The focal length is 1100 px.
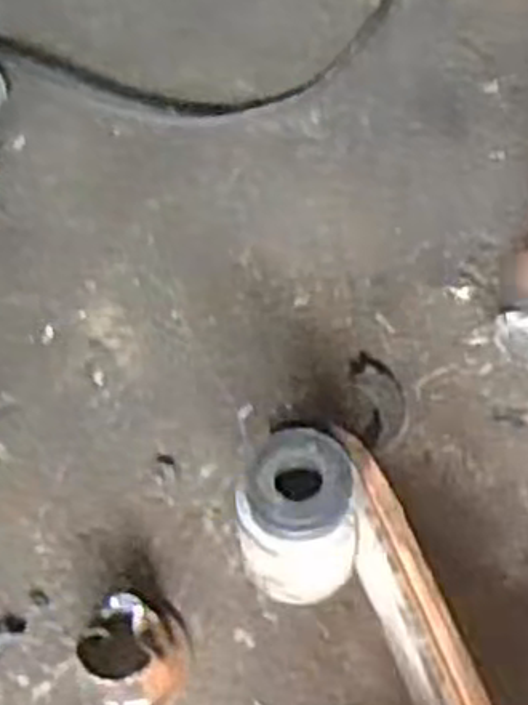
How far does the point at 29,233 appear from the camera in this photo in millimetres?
695

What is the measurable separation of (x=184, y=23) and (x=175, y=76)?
4.9 cm

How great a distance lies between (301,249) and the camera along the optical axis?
670 mm

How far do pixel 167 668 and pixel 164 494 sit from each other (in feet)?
0.308

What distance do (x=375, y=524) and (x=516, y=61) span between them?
1.272ft

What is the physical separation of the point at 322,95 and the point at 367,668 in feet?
1.246

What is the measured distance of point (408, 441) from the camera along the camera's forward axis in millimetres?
591

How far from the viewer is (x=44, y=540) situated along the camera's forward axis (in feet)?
1.904

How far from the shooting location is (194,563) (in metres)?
0.568

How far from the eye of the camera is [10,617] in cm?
56.1

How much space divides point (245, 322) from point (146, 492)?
0.117 metres

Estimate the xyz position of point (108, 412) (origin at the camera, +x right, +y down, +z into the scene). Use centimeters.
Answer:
(-8.6, 3.3, 62.2)

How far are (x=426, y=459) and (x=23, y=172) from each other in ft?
1.047

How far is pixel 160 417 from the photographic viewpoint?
616 millimetres

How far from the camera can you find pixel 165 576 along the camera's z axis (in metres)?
0.566

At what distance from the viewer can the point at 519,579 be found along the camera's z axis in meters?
0.545

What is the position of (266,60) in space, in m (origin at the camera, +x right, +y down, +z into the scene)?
(0.002, -0.196, 0.747)

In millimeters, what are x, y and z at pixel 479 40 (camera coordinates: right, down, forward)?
(148, -213, 750)
